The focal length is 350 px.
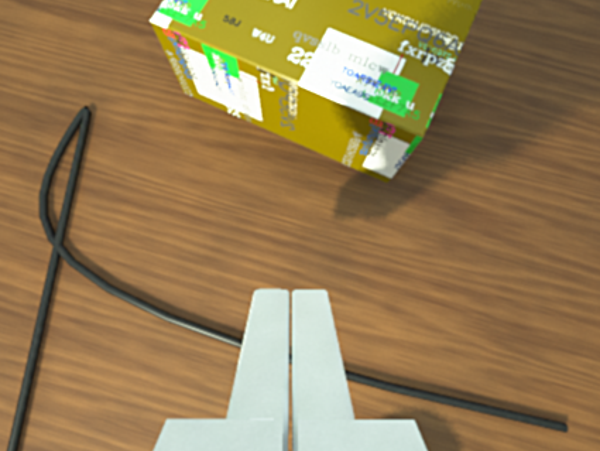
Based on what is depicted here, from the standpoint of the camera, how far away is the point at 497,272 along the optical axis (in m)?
0.192

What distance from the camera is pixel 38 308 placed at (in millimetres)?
175

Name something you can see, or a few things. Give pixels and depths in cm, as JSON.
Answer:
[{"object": "box", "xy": [322, 47], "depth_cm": 15.7}]

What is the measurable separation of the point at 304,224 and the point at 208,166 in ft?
0.216

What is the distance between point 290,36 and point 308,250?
0.106 metres

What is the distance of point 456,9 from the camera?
0.164m

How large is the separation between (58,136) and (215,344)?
154mm

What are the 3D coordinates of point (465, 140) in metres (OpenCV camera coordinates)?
(0.099, -0.050, 0.211)

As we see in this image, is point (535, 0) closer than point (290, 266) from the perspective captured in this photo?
No

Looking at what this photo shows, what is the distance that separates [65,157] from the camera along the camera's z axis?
0.200m

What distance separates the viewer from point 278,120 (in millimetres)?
191

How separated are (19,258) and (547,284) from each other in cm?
28.9

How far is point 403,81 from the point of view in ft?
0.506

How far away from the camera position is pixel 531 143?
0.212m

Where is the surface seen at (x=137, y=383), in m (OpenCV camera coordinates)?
(-0.083, 0.081, 0.172)

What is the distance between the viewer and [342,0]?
0.536ft
